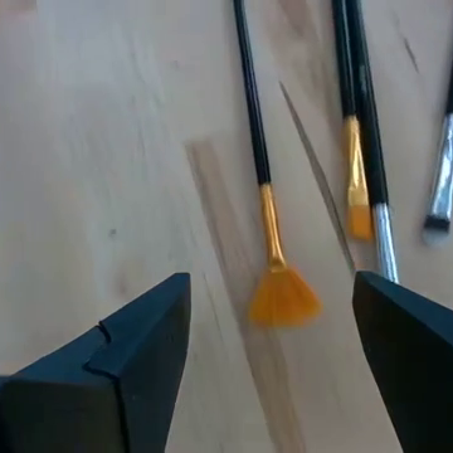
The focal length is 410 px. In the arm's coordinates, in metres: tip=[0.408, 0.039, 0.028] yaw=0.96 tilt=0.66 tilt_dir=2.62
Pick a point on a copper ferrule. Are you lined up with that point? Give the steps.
Copper ferrule: at (277, 263)
Where the gripper would land if lowered vertically: (280, 305)
Offset right in the picture ≈ -0.001 m
Offset up in the picture ≈ 0.014 m
Picture right, in the arm's axes = (cos(yaw), sin(yaw)) = (cos(0.96), sin(0.96)) = (0.574, 0.819)
Picture up, in the arm's axes = (-sin(yaw), cos(yaw)) = (-0.819, 0.574)
Move = offset right × picture right + offset up × picture up = -0.001 × (0.574, 0.819) + 0.014 × (-0.819, 0.574) = (-0.012, 0.007) m
Goal = tip + move = (0.408, 0.039) + (-0.012, 0.007) = (0.396, 0.046) m
Length of the move = √((-0.012)² + 0.007²) = 0.014 m
Lined up (within 0.02 m)? 0.014 < 0.02, so yes
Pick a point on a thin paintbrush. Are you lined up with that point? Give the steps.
Thin paintbrush: at (366, 107)
Where the gripper would land if lowered vertically: (280, 305)
Offset right in the picture ≈ 0.035 m
Offset up in the picture ≈ 0.074 m
Picture right, in the arm's axes = (cos(yaw), sin(yaw)) = (cos(0.96), sin(0.96)) = (0.574, 0.819)
Picture up, in the arm's axes = (-sin(yaw), cos(yaw)) = (-0.819, 0.574)
Move = offset right × picture right + offset up × picture up = 0.035 × (0.574, 0.819) + 0.074 × (-0.819, 0.574) = (-0.041, 0.071) m
Goal = tip + move = (0.408, 0.039) + (-0.041, 0.071) = (0.367, 0.110) m
Length of the move = √((-0.041)² + 0.071²) = 0.082 m
Lined up (within 0.02 m)? 0.082 ≥ 0.02, so no
